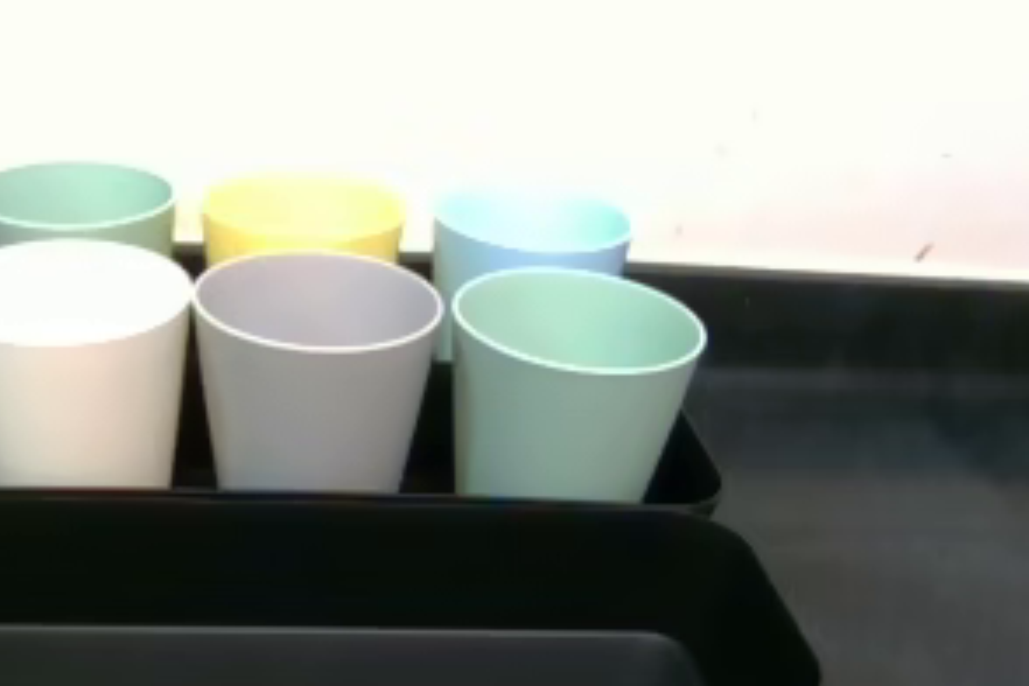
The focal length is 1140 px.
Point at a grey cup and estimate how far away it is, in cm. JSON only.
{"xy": [320, 320], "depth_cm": 38.0}
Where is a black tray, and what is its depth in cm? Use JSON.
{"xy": [47, 652], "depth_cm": 33.3}
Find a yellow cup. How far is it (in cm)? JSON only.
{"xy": [274, 211], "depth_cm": 43.9}
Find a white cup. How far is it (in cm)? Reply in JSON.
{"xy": [64, 313], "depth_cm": 36.4}
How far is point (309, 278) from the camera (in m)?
0.378
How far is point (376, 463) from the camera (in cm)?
35.0
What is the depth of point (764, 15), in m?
0.467
